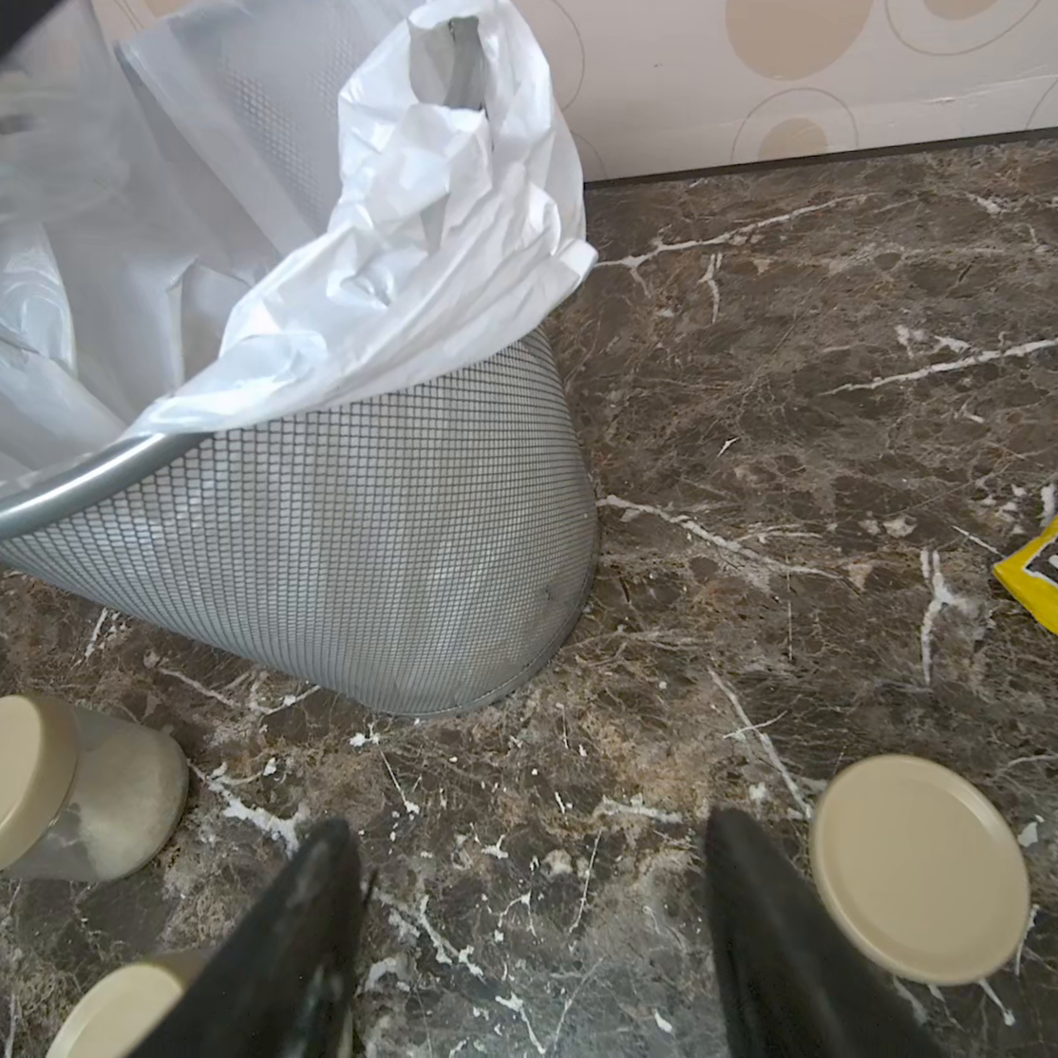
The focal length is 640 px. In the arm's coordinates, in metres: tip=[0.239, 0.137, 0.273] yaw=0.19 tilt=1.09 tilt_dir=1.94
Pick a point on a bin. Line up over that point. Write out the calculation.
Bin: pixel (390, 551)
Where the gripper would land: (710, 921)
Gap right in the picture ≈ -0.089 m
Gap up in the picture ≈ 0.107 m
Picture right, in the arm's axes = (cos(yaw), sin(yaw)) = (cos(0.19), sin(0.19)) = (0.982, 0.189)
Picture up, in the arm's axes = (-sin(yaw), cos(yaw)) = (-0.189, 0.982)
Move = gap right * picture right + gap up * picture up = -0.089 * (0.982, 0.189) + 0.107 * (-0.189, 0.982) = (-0.108, 0.088) m
Target = tip + move = (0.239, 0.137) + (-0.108, 0.088) = (0.131, 0.225) m
Distance to move = sqrt((-0.108)^2 + 0.088^2) = 0.139 m
Lined up already (within 0.02 m)? 0.139 >= 0.02, so no
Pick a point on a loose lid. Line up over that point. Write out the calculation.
Loose lid: pixel (919, 868)
Where the gripper would land: (710, 921)
Gap right in the picture ≈ 0.092 m
Gap up in the picture ≈ 0.018 m
Picture right, in the arm's axes = (cos(yaw), sin(yaw)) = (cos(0.19), sin(0.19)) = (0.982, 0.189)
Picture up, in the arm's axes = (-sin(yaw), cos(yaw)) = (-0.189, 0.982)
Move = gap right * picture right + gap up * picture up = 0.092 * (0.982, 0.189) + 0.018 * (-0.189, 0.982) = (0.087, 0.035) m
Target = tip + move = (0.239, 0.137) + (0.087, 0.035) = (0.326, 0.172) m
Distance to move = sqrt(0.087^2 + 0.035^2) = 0.094 m
Lined up already (within 0.02 m)? 0.094 >= 0.02, so no
